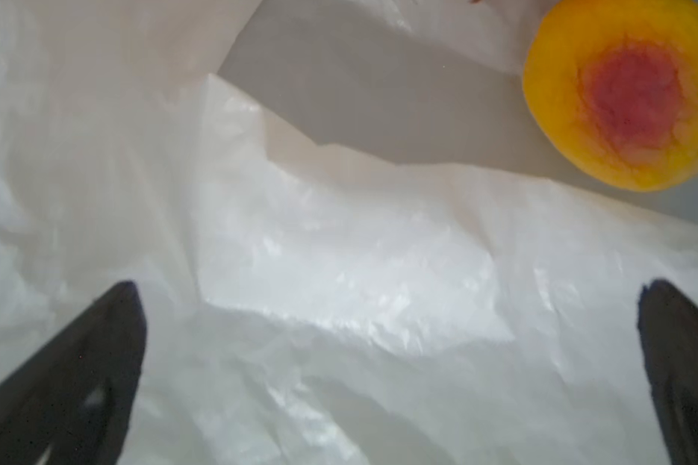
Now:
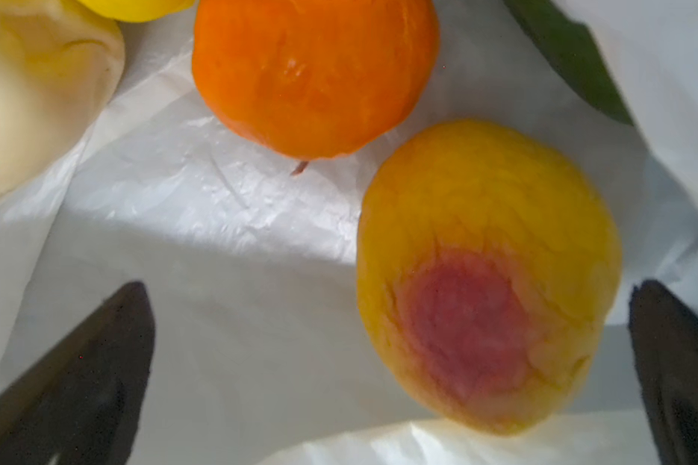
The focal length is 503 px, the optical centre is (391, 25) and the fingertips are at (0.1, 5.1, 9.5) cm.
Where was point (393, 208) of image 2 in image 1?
[590, 12]
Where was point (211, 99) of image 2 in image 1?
out of view
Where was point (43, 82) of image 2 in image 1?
out of view
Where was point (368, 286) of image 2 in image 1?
[553, 63]
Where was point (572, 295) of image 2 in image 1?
out of view
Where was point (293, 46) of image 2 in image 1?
out of view
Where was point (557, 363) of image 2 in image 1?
[690, 142]
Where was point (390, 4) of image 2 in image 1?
out of view
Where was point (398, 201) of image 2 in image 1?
[594, 8]
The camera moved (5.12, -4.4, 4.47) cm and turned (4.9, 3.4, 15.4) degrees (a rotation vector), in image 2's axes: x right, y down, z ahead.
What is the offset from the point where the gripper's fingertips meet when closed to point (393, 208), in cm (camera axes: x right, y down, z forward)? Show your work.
Match in image 1: (590, 12)
Lens distortion: small
Corrected for the turn = (590, 12) rotated by (-4.9, -3.4, -15.4) degrees = (551, 7)
Disparity in y = 7 - 208 = -201 px
Pixels from centre = 7 - 25 = -18 px
Depth = (focal length * move down - pixels from centre * move ahead) / disparity = (503 * (-4.4) - (-18) * 4.47) / (-201) = (-2213.2 - (-80.46)) / (-201) = -2132.74 / (-201) = 10.6 cm
Right of the camera: about 0.0 cm
Down from the camera: about 3.6 cm
Offset = (right, down, depth) - fingertips = (0.0, 3.6, 10.6) - (0.1, 5.1, 9.5) = (-0.1, -1.5, 1.1) cm
Between the fingers? no
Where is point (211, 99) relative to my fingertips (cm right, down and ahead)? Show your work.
Match in image 1: out of view, so can't triangulate
Estimated depth: about 12.2 cm
Right of the camera = (x - centre x) * depth / focal length = (211 - 391) * 12.2 / 503 = -4.4 cm
Down from the camera = (y - centre y) * depth / focal length = (99 - 25) * 12.2 / 503 = 1.8 cm
Offset = (right, down, depth) - fingertips = (-4.4, 1.8, 12.2) - (0.1, 5.1, 9.5) = (-4.5, -3.3, 2.7) cm
Between the fingers? no
